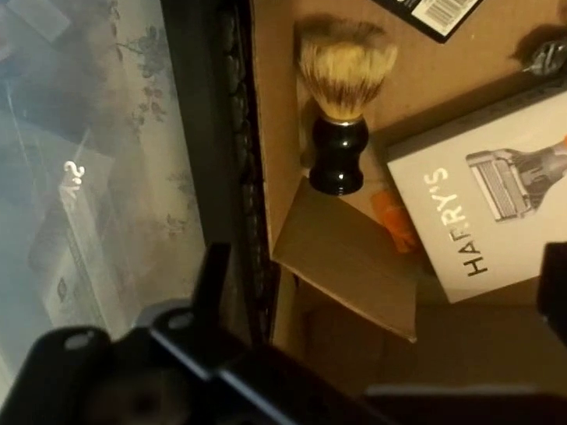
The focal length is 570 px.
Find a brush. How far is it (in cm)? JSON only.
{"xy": [348, 50], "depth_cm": 32.4}
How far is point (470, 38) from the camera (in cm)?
35.5
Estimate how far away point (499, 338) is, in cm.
39.9
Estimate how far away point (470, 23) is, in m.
0.35
